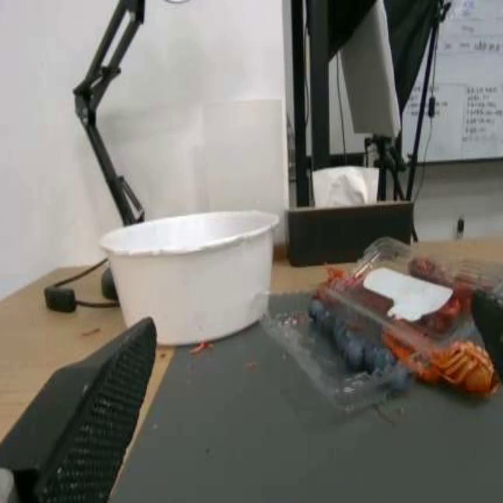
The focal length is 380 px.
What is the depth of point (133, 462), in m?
0.280
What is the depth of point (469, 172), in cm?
272.4
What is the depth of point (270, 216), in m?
0.538
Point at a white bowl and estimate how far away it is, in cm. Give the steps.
Location: (193, 273)
Endpoints: (117, 289), (271, 268)
Span in the image = √((271 - 117)² + (289 - 268)²) = 155 px
Physical span ≈ 18.1 cm
Depth = focal length × physical span / span in the image = 380 × 18.1 / 155 = 44.4 cm
